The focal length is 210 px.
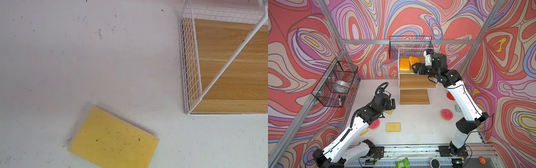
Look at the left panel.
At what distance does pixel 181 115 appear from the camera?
35.4 centimetres

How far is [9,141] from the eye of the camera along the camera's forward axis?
1.114 ft

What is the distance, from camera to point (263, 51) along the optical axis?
1.295 feet

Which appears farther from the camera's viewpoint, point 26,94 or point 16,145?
point 26,94

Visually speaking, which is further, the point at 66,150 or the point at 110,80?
the point at 110,80

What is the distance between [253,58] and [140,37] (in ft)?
0.76

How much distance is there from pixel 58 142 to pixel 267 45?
16.88 inches

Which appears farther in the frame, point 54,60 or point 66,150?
point 54,60

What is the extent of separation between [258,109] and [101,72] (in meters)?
0.29

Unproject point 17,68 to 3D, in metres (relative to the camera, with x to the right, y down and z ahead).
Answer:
(-0.185, -0.023, 0.385)

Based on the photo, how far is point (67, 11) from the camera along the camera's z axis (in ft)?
1.42

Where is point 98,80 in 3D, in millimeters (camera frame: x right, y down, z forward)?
(-56, -5, 378)

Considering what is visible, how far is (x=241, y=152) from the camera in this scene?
1.080 ft

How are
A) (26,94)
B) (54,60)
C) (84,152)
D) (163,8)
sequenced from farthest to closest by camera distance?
(163,8) → (54,60) → (26,94) → (84,152)

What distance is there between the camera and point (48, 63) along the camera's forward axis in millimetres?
390

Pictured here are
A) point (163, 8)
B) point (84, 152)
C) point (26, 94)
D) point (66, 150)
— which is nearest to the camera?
point (84, 152)

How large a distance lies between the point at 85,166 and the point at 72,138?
46 mm

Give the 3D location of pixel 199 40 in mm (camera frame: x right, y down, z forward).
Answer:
(133, -80, 399)

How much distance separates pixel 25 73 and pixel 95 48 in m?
0.12

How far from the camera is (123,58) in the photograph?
1.298ft

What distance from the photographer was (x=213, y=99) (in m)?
0.35

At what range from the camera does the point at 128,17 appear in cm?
43.3

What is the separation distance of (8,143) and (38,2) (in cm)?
24.6
